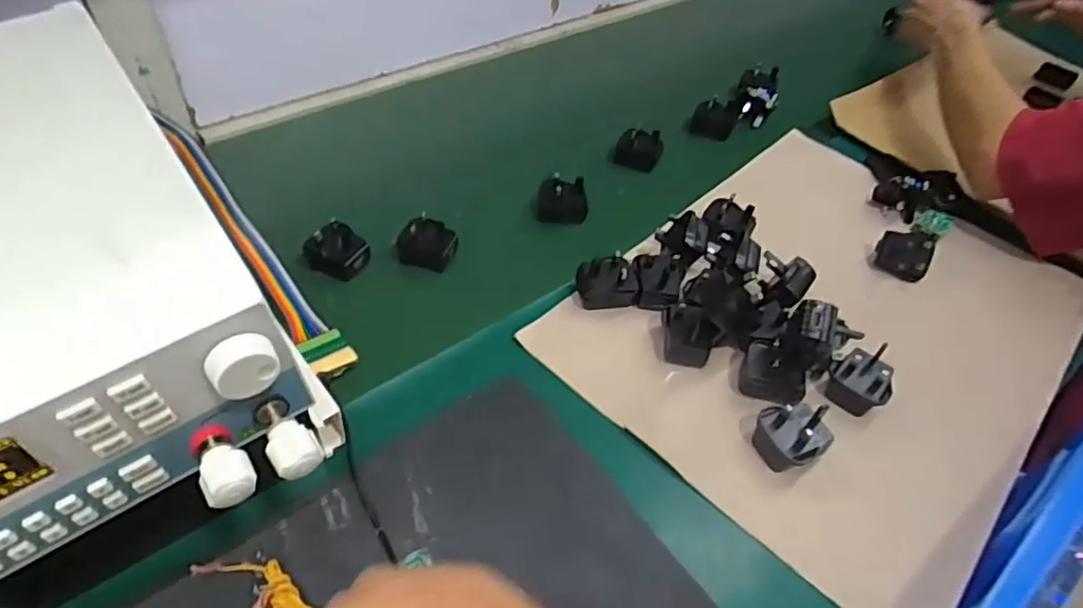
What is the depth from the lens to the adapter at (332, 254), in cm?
58.4
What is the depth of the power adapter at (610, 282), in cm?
56.5
